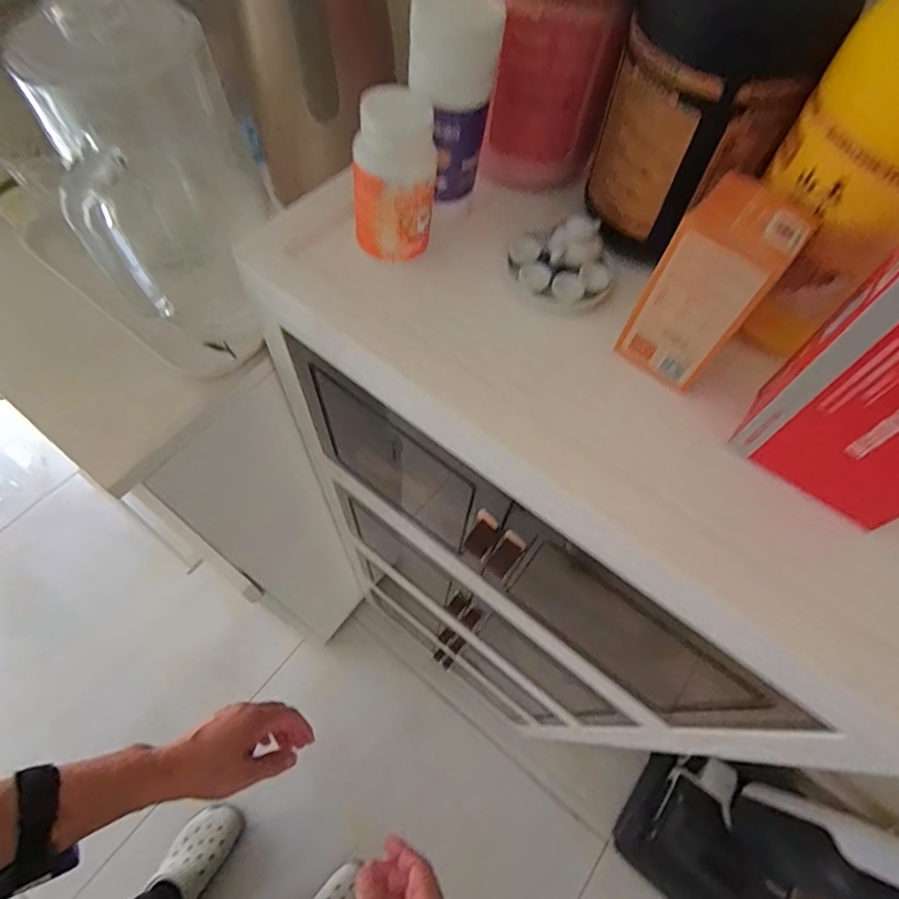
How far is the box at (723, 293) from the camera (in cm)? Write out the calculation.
Endpoints: (775, 192), (639, 368)
Actual size ≈ 12.3 cm
Size in pixels = √((775 - 639)² + (368 - 192)²) = 222 px
Focal length ≈ 520 px
Depth = focal length · actual size / size in pixels = 520 · 12.3 / 222 = 28.8 cm
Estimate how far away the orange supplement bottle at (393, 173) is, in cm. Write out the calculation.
Endpoints: (393, 84), (393, 262)
Actual size ≈ 10.9 cm
Size in pixels = 262 - 84 = 178 px
Depth = focal length · actual size / size in pixels = 520 · 10.9 / 178 = 31.8 cm
